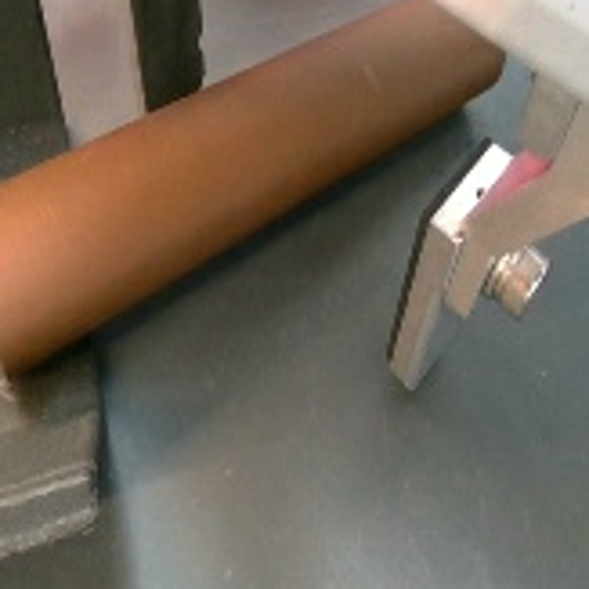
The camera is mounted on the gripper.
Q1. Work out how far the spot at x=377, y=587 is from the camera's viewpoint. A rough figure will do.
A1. Roughly 4 in.

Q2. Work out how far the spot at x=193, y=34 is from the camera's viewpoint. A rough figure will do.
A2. Roughly 6 in.

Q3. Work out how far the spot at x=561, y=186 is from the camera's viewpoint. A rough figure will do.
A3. Roughly 4 in.

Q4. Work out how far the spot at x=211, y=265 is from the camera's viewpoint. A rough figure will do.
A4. Roughly 6 in.

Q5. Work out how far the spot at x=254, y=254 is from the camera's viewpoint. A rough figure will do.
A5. Roughly 6 in.

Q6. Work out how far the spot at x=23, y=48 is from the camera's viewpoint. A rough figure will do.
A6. Roughly 5 in.

